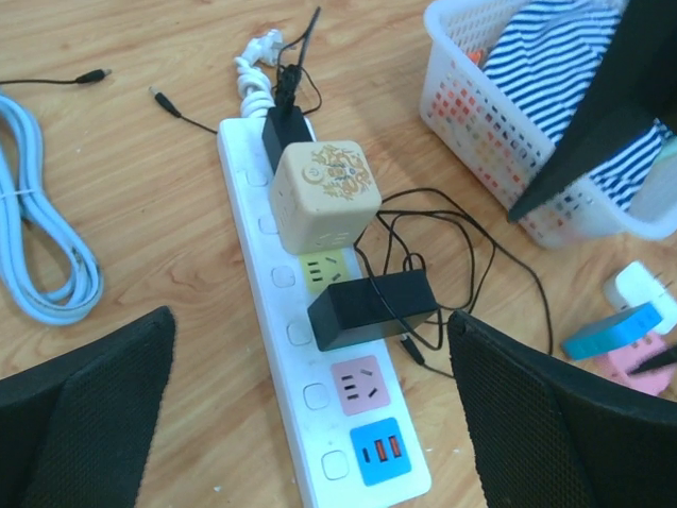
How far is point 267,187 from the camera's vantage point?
1.142 feet

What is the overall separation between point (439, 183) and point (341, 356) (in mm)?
219

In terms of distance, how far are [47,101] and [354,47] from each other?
1.019 ft

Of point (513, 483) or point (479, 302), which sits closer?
point (513, 483)

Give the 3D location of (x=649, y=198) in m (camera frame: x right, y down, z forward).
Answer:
(0.268, -0.048, 0.409)

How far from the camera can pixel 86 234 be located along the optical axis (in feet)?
1.048

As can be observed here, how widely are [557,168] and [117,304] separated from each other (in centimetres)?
27.5

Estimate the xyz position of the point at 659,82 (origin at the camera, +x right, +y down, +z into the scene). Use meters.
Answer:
(0.121, -0.065, 0.179)

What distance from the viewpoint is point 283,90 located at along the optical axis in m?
0.419

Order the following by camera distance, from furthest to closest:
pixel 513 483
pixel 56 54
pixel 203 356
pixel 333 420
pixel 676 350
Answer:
pixel 56 54
pixel 203 356
pixel 333 420
pixel 676 350
pixel 513 483

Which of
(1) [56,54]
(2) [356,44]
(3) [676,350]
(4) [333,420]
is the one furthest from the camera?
(2) [356,44]

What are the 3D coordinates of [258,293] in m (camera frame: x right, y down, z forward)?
(-0.055, 0.028, 0.315)

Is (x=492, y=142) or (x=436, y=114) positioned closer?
(x=492, y=142)

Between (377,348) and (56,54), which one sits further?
(56,54)

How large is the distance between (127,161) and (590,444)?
36.6 cm

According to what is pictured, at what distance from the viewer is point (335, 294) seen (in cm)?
27.5

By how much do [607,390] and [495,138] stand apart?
350mm

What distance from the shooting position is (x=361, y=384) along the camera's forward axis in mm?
301

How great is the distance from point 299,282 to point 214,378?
0.285 ft

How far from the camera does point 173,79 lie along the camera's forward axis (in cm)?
40.8

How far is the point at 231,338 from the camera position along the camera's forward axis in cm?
31.8

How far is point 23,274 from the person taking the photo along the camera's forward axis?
27.0 cm

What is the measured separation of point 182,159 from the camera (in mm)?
372
